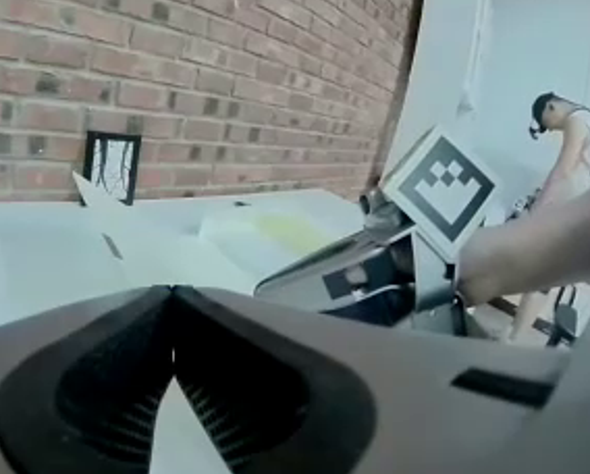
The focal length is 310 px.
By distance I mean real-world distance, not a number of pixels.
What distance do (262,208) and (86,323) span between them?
0.595 m

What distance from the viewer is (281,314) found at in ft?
0.330

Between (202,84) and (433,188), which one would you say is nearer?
(433,188)

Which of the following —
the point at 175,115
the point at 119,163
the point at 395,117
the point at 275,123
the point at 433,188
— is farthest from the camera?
the point at 395,117

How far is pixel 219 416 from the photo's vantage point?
0.098m

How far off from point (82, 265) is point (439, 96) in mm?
1567

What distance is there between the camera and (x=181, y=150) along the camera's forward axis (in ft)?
2.203

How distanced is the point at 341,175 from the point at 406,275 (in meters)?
1.224

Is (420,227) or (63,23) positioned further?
(63,23)

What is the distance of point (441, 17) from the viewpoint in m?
1.302

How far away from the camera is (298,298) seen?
0.254m

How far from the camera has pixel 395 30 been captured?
1306mm

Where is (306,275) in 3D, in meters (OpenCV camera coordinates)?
(0.009, 0.028, 0.251)

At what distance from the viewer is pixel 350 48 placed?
1048 millimetres

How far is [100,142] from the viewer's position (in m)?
0.486

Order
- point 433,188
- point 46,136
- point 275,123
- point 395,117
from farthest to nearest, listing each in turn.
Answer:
point 395,117 → point 275,123 → point 46,136 → point 433,188

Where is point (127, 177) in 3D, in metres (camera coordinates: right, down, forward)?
(-0.328, -0.107, 0.564)

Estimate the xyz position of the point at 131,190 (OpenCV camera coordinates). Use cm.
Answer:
(-32.6, -8.3, 58.3)

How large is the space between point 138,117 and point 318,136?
720 millimetres

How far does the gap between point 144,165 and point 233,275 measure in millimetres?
313

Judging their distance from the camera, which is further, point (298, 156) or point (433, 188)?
point (298, 156)

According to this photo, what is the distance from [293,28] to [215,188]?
50.4cm

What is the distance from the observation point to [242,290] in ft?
1.654
